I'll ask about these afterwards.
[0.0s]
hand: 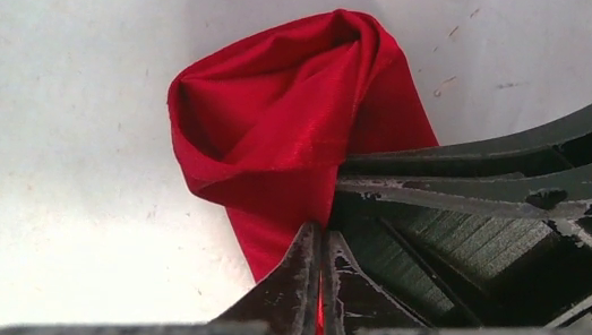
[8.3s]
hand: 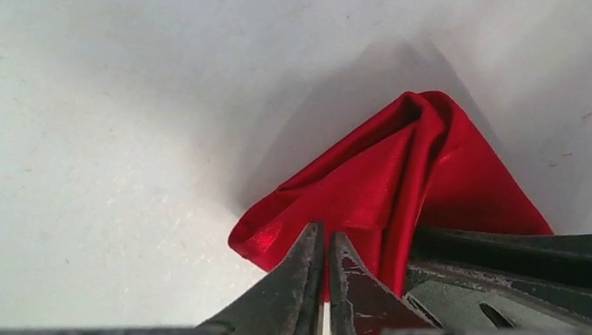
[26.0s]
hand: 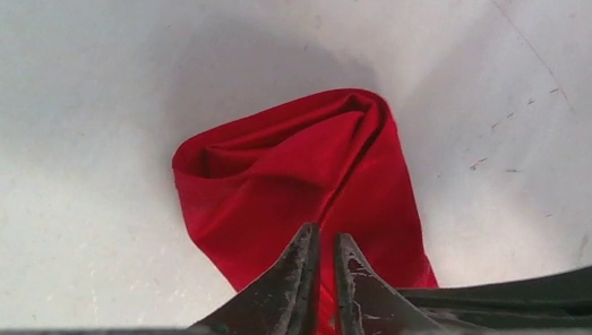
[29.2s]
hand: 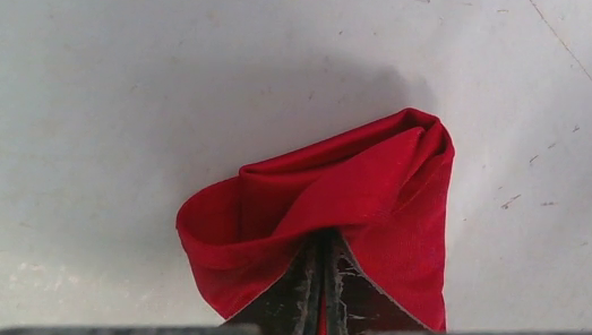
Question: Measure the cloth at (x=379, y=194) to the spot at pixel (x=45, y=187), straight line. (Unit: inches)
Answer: about 3.4 in

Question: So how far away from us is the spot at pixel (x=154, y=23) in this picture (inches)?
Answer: about 4.3 in

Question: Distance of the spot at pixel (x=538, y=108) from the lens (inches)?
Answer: about 7.4 in

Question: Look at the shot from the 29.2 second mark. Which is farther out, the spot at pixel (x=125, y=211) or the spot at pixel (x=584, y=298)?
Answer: the spot at pixel (x=584, y=298)

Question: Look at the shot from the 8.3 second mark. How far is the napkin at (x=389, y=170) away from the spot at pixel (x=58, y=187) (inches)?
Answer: about 4.1 in

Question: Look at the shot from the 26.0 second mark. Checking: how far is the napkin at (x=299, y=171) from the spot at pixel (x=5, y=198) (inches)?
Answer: about 3.3 in

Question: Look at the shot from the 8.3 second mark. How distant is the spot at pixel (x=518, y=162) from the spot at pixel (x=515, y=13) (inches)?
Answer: about 2.5 in

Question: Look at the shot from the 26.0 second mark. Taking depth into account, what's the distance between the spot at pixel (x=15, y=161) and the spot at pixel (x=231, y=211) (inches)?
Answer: about 2.4 in

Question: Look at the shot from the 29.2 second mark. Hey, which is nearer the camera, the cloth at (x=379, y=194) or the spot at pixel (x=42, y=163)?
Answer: the spot at pixel (x=42, y=163)

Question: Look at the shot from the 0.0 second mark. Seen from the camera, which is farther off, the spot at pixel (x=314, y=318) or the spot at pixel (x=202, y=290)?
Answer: the spot at pixel (x=202, y=290)

